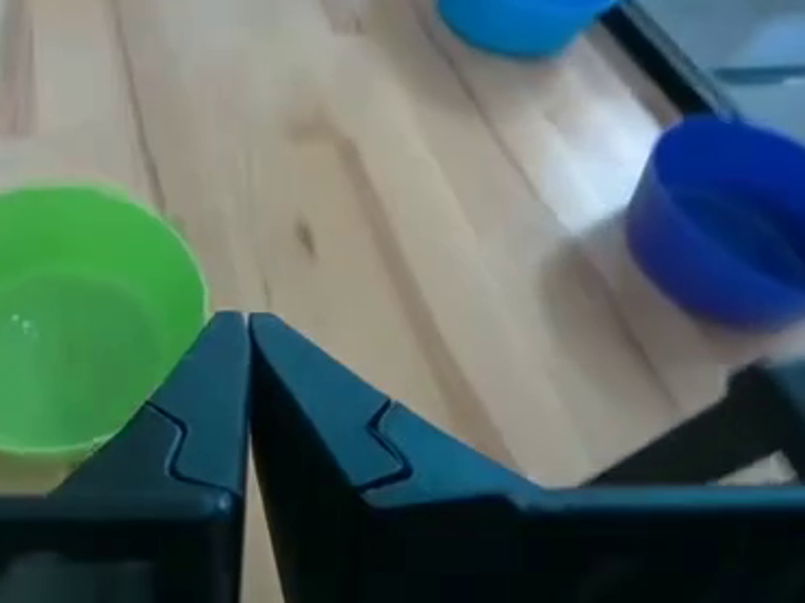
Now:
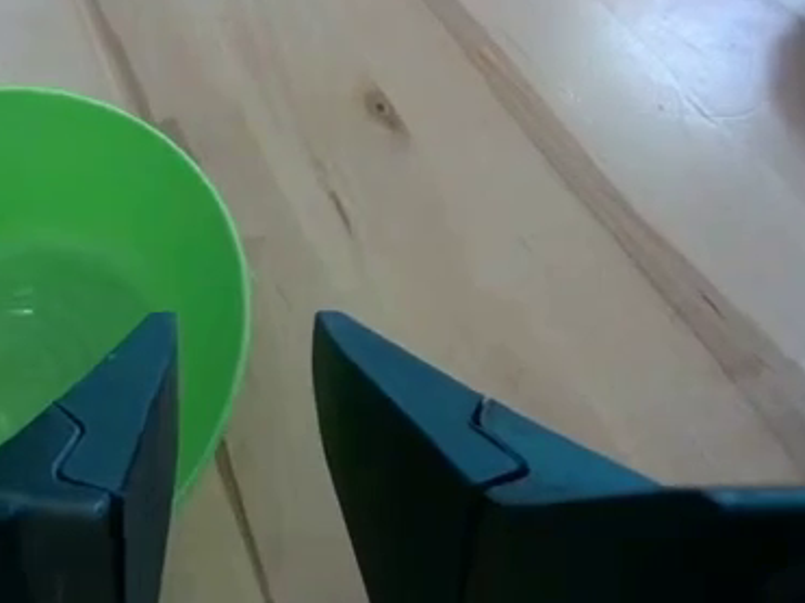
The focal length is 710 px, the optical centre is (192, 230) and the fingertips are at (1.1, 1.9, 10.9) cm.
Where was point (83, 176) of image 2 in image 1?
[127, 244]
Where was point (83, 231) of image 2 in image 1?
[118, 274]
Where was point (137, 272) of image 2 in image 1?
[145, 303]
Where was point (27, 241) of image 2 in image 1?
[83, 273]
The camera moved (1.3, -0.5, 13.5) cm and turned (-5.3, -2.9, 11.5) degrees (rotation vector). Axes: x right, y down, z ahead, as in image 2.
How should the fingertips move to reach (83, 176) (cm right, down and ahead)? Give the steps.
In image 1: (127, 244)
Lens distortion: small
Corrected for the turn = (127, 244) rotated by (5.3, 2.9, -11.5) degrees = (160, 188)
Parallax in x = 160 - 83 = 77 px
Pixels from centre = 160 - 192 = -32 px
Depth = (focal length · move right - pixels from centre · move ahead) / parallax = (710 · 1.3 - (-32) · 13.5) / 77 = (923 - (-432)) / 77 = 1355 / 77 = 17.6 cm
Right of the camera = (x - centre x) · depth / focal length = (83 - 192) · 17.6 / 710 = -2.7 cm
Down from the camera = (y - centre y) · depth / focal length = (176 - 230) · 17.6 / 710 = -1.3 cm
From the fingertips = (right, down, depth) - fingertips = (-2.7, -1.3, 17.6) - (1.1, 1.9, 10.9) = (-3.8, -3.2, 6.7) cm
Between the fingers? no
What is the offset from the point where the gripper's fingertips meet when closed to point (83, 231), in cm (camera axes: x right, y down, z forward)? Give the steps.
In image 1: (118, 274)
Lens distortion: small
Corrected for the turn = (118, 274) rotated by (5.3, 2.9, -11.5) degrees = (158, 219)
Parallax in x = 158 - 83 = 75 px
Pixels from centre = 158 - 192 = -34 px
Depth = (focal length · move right - pixels from centre · move ahead) / parallax = (710 · 1.3 - (-34) · 13.5) / 75 = (923 - (-459)) / 75 = 1382 / 75 = 18.4 cm
Right of the camera = (x - centre x) · depth / focal length = (83 - 192) · 18.4 / 710 = -2.8 cm
Down from the camera = (y - centre y) · depth / focal length = (231 - 230) · 18.4 / 710 = 0.0 cm
From the fingertips = (right, down, depth) - fingertips = (-2.8, 0.0, 18.4) - (1.1, 1.9, 10.9) = (-3.9, -1.9, 7.5) cm
Between the fingers? no
